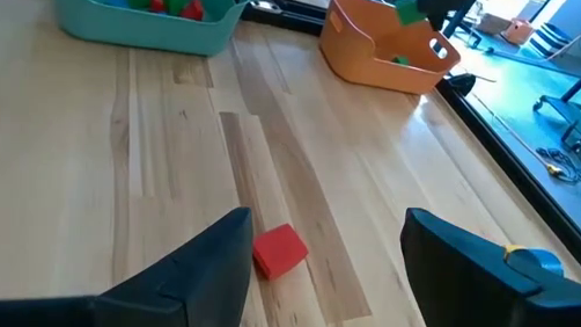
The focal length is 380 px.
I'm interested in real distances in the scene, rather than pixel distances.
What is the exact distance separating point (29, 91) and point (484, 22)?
4.410 m

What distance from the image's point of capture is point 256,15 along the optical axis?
1.848 feet

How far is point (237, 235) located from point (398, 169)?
381mm

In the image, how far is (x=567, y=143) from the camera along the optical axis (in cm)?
298.1

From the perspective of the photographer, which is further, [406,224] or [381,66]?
[381,66]

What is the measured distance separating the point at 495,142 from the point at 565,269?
0.200 m

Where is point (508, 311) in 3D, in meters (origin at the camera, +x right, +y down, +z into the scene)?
(0.035, 0.024, 0.061)

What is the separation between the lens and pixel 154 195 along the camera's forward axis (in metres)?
0.297

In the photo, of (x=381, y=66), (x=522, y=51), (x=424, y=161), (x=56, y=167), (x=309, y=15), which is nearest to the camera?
(x=56, y=167)

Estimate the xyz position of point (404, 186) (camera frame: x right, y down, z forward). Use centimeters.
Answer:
(12.9, 2.5, 42.4)

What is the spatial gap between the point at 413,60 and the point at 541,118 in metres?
3.151

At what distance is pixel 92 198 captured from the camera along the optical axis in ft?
0.904

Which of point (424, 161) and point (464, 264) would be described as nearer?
point (464, 264)

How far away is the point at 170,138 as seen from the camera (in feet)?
1.129

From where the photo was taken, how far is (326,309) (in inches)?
11.20

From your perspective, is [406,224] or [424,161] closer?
[406,224]

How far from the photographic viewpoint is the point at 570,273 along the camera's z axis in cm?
42.5

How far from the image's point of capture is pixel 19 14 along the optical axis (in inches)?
15.17

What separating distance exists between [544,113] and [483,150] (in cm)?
338.8

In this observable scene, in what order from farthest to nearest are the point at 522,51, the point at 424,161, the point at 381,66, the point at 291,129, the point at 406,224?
the point at 522,51 → the point at 381,66 → the point at 424,161 → the point at 291,129 → the point at 406,224

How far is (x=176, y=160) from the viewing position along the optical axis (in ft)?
1.082

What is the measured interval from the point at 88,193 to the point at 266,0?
0.424m

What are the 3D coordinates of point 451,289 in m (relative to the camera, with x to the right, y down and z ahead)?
(0.034, 0.026, 0.078)
